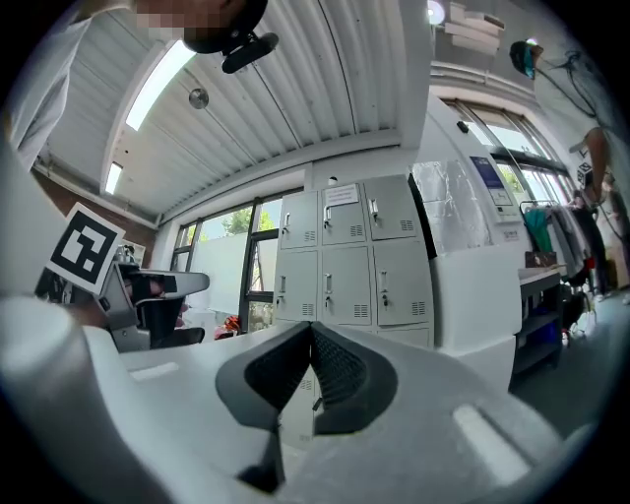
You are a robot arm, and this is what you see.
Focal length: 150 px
What's the distance to the surface at (213, 137) from the camera position, in metres? Just the number. 1.42
What distance separates the surface at (344, 187) from the camera, in metres? Just the number. 0.95
How far back from the lens is the surface at (310, 138), in metres? Just the number. 1.58
For this image, determine the depth of the surface at (313, 313). In metres, please. Just the number. 0.78
Is the surface at (244, 247) out past 3 metres from the camera? no
